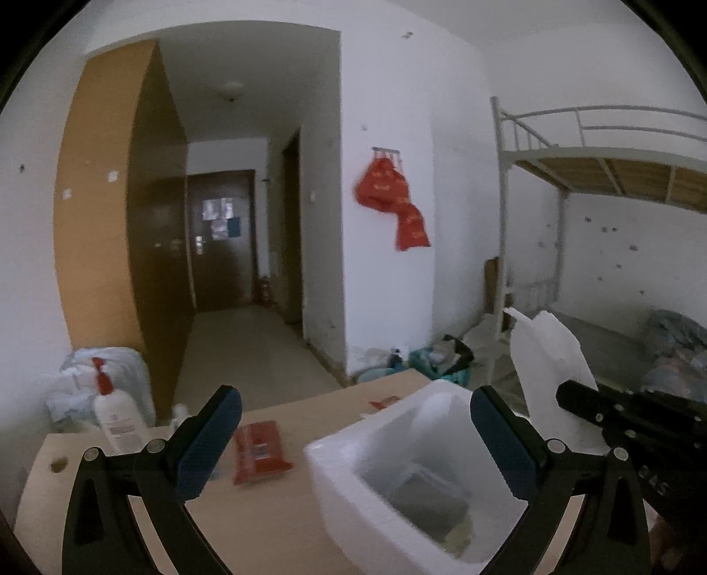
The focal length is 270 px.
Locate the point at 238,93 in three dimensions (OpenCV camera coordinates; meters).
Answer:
(-1.107, -2.023, 1.795)

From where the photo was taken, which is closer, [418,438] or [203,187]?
[418,438]

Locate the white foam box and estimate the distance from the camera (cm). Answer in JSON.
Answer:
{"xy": [397, 464], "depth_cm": 23.7}

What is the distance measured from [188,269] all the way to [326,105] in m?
2.83

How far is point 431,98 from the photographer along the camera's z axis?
4.920 feet

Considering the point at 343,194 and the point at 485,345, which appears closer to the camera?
the point at 343,194

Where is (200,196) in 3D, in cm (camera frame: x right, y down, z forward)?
(-210.1, -150.8, 304.3)

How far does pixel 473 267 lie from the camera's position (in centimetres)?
205.4

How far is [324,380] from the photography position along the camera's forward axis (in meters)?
1.91

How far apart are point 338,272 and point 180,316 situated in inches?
72.06

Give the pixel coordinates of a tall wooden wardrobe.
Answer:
(119, 220)

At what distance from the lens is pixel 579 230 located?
1460mm

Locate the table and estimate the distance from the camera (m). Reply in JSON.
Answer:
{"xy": [274, 521], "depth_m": 0.244}

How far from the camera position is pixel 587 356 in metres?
1.01

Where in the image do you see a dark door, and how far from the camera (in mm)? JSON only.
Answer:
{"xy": [222, 239], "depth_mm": 3352}

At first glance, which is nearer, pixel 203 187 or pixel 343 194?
pixel 343 194

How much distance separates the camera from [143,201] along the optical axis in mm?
1282

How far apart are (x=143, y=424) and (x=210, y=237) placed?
11.791 ft

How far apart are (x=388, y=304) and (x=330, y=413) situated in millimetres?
1329

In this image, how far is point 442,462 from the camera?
0.837ft

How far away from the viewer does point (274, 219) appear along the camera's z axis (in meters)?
3.07
